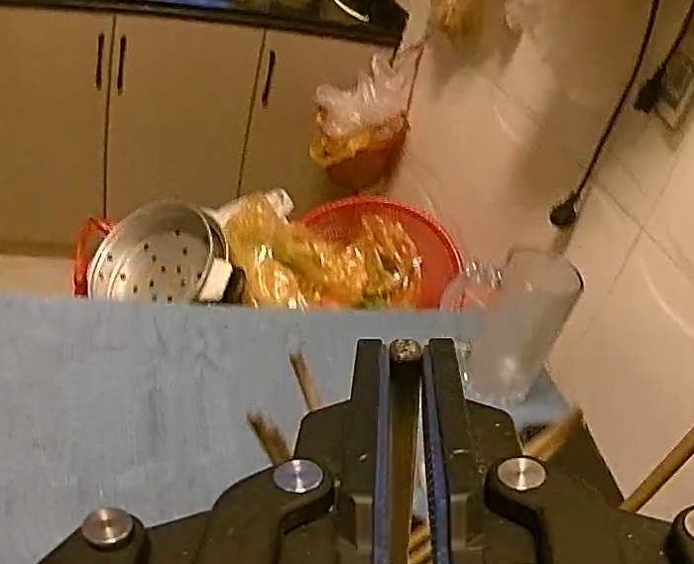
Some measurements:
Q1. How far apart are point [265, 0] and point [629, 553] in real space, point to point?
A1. 1515 millimetres

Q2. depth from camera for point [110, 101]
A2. 1360 millimetres

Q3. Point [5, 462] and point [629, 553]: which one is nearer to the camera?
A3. point [629, 553]

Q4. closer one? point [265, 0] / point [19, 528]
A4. point [19, 528]

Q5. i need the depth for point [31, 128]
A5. 1353 millimetres

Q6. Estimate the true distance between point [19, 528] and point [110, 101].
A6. 1206 millimetres

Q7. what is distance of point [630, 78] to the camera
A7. 650 millimetres

